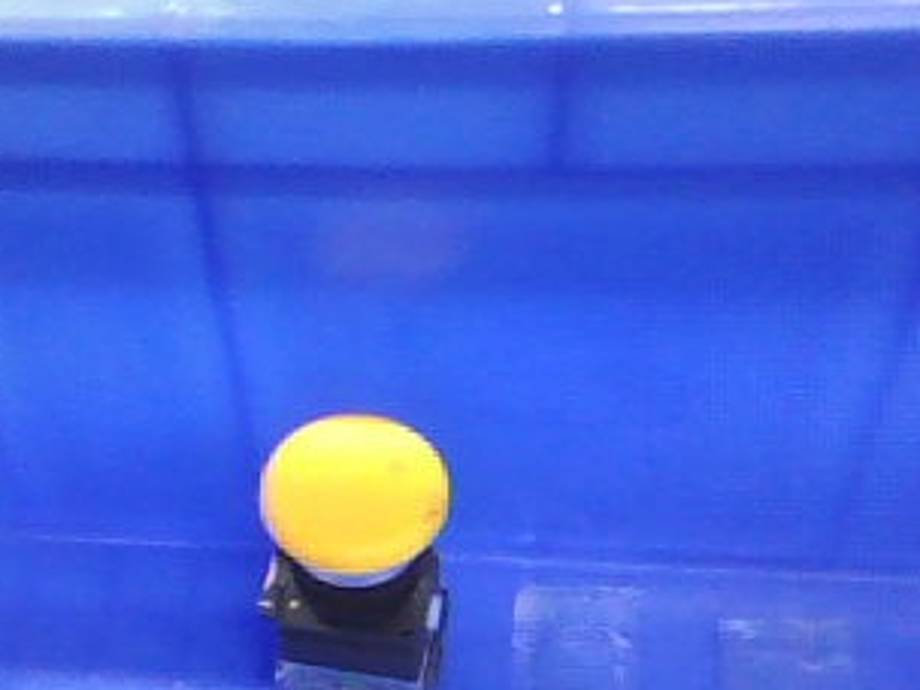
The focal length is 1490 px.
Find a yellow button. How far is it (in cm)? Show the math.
Location: (352, 482)
Edges: (261, 496), (449, 496)
Apparent size = 449 − 261 = 188 px
Actual size ≈ 3.8 cm
Depth = focal length × actual size ÷ apparent size = 1490 × 3.8 ÷ 188 = 30.1 cm
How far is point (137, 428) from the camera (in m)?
0.357
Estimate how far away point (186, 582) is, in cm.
38.6
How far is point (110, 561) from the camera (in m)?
0.392
